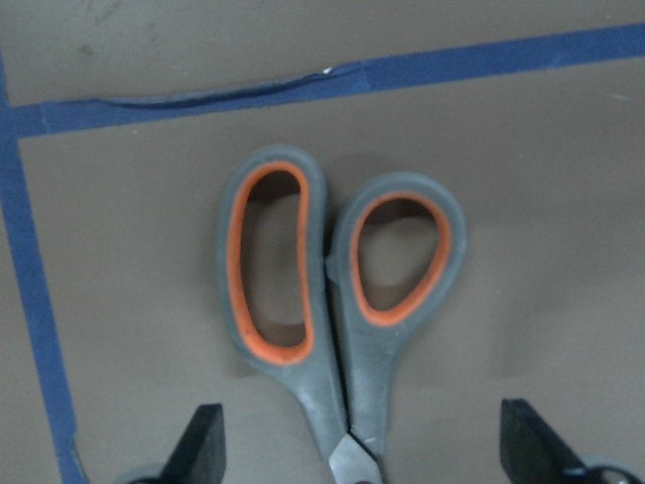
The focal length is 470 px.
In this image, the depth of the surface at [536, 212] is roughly 15.2 centimetres.
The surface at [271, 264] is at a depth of 15.6 centimetres.
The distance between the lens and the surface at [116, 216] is 15.4 centimetres.
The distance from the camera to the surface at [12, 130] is 15.0 centimetres.
